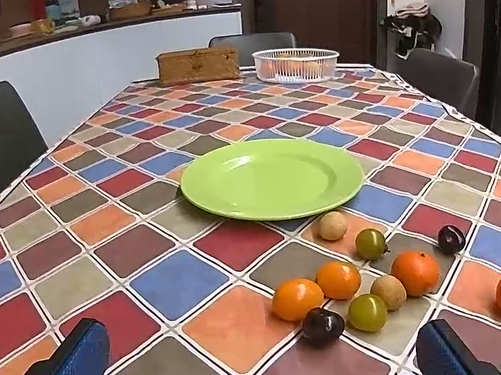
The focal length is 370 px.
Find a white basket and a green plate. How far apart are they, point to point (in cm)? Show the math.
White basket: at (302, 65), depth ≈ 97.9 cm
Green plate: at (255, 179), depth ≈ 46.3 cm
Offset across the image ≈ 39.4 cm
Depth offset = 97.9 - 46.3 = 51.6 cm
Straight-line distance = sqrt(offset across the image^2 + depth offset^2) = sqrt(39.4^2 + 51.6^2) = 64.9 cm
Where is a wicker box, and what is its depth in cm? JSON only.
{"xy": [200, 65], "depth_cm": 106.5}
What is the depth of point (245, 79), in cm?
108.8
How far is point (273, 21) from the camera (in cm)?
231.4
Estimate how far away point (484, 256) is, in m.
0.315
